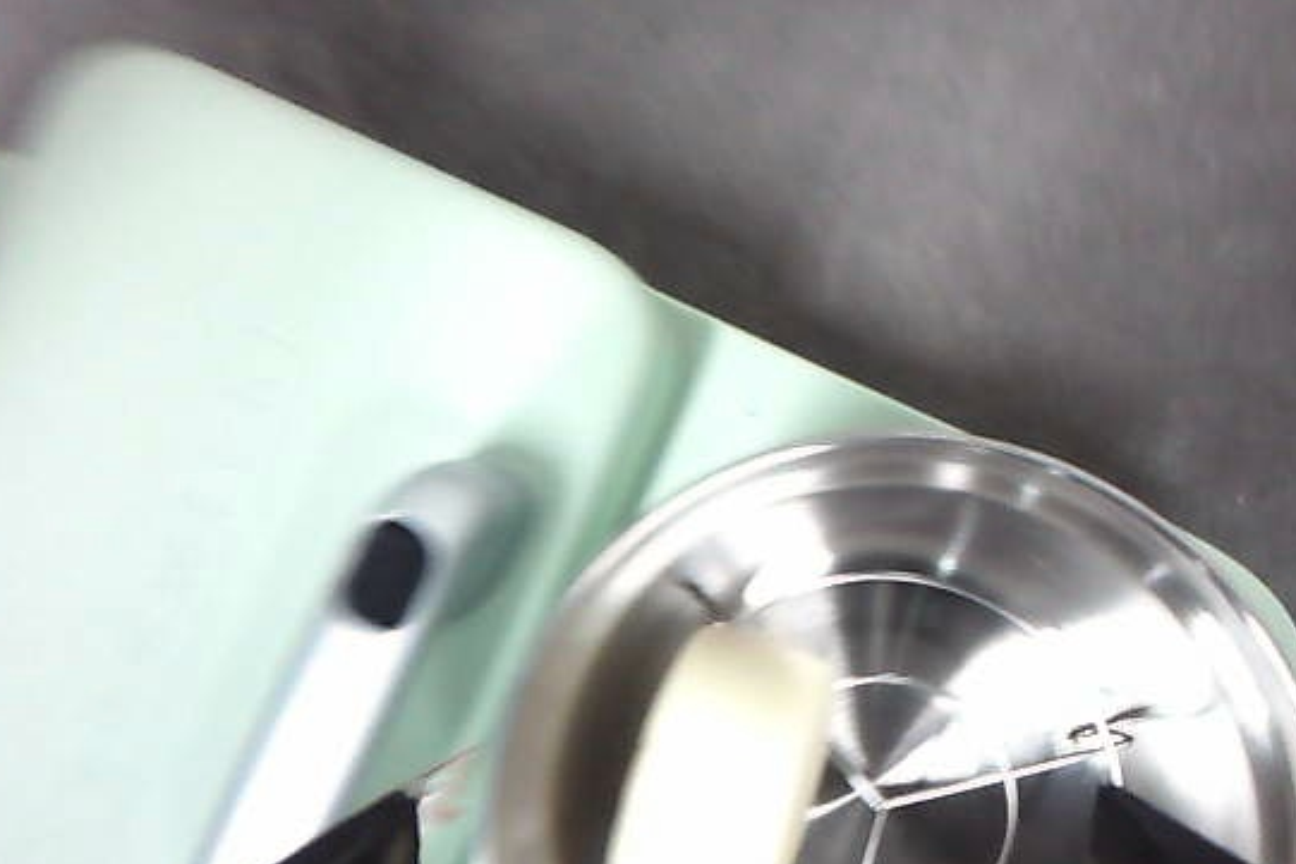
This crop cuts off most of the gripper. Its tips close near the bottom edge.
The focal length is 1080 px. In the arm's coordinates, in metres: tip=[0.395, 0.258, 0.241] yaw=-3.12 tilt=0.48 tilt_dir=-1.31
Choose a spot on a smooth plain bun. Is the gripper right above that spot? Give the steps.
Smooth plain bun: at (717, 781)
Spot straight below the gripper: (810, 760)
Offset right in the picture ≈ -0.018 m
Offset up in the picture ≈ -0.004 m
Picture right, in the arm's axes = (cos(yaw), sin(yaw)) = (cos(-3.12), sin(-3.12)) = (-1.000, -0.022)
Picture up, in the arm's axes = (-sin(yaw), cos(yaw)) = (0.022, -1.000)
Move = offset right · picture right + offset up · picture up = -0.018 · (-1.000, -0.022) + (-0.004) · (0.022, -1.000) = (0.018, 0.004) m
New position = tip + move = (0.395, 0.258) + (0.018, 0.004) = (0.413, 0.262) m
Length of the move = √(0.018² + 0.004²) = 0.018 m
Lined up (within 0.02 m)? 0.018 < 0.02, so yes
